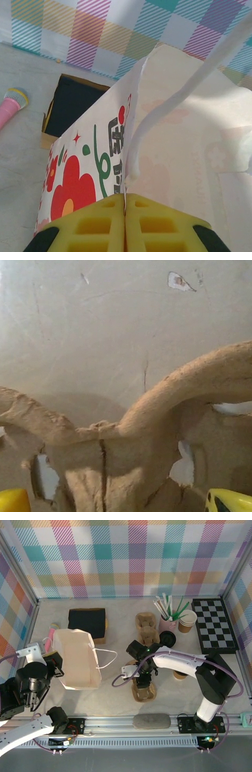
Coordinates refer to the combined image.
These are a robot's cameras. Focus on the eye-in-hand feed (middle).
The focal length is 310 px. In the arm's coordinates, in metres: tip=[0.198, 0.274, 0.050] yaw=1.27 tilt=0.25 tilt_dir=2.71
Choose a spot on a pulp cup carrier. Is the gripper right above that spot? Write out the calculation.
Pulp cup carrier: at (124, 436)
Where the gripper would land: (117, 506)
Error right in the picture: about 0.002 m
Error up in the picture: about 0.023 m
Picture right, in the arm's axes = (cos(yaw), sin(yaw)) = (cos(1.27), sin(1.27)) = (0.296, 0.955)
Picture up, in the arm's axes = (-sin(yaw), cos(yaw)) = (-0.955, 0.296)
Move = error right * picture right + error up * picture up = 0.002 * (0.296, 0.955) + 0.023 * (-0.955, 0.296) = (-0.021, 0.009) m
New position = tip + move = (0.198, 0.274) + (-0.021, 0.009) = (0.177, 0.283) m
Length of the move = sqrt((-0.021)^2 + 0.009^2) = 0.023 m
Lined up (within 0.02 m)? 0.023 >= 0.02, so no
